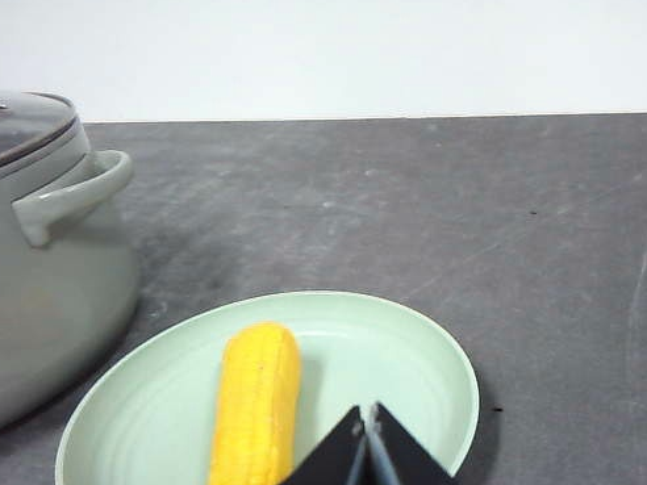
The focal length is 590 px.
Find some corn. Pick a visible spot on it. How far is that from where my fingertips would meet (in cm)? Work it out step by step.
Where the fingertips would meet: pixel (367, 420), depth ≈ 13.4 cm
Corn: pixel (259, 376), depth ≈ 29.0 cm
Forward = object depth - fingertip depth = 29.0 - 13.4 = 15.6 cm
Right of the fingertips ≈ -5.3 cm
Down from the fingertips ≈ 0.9 cm
Straight-line distance = √(forward² + right² + down²) = √(15.6² + (-5.3)² + 0.9²) = 16.5 cm
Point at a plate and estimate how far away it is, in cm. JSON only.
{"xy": [137, 438], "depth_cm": 30.7}
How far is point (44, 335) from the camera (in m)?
0.311
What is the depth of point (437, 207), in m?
0.535
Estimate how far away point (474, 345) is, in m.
0.359
